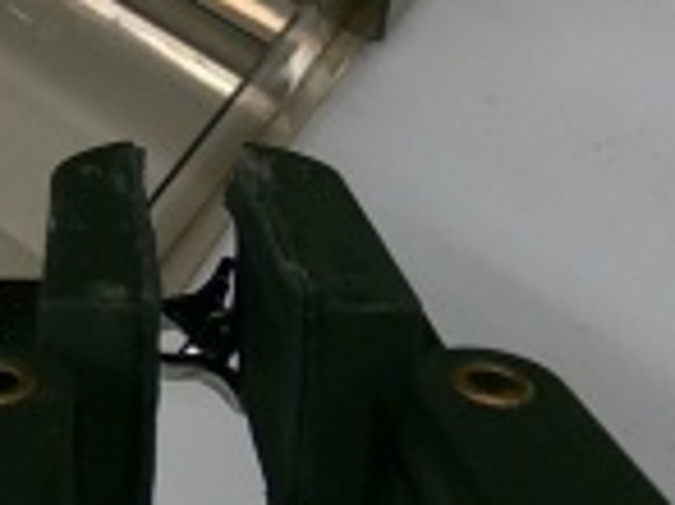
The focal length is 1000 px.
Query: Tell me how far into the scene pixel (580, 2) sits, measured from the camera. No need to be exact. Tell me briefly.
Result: Looks like 21 cm.
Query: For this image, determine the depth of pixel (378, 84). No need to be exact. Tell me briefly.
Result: Its depth is about 20 cm.
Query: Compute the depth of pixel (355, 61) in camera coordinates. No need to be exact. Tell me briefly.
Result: Looks like 20 cm.
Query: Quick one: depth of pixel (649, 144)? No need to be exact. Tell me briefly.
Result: Estimated at 20 cm.
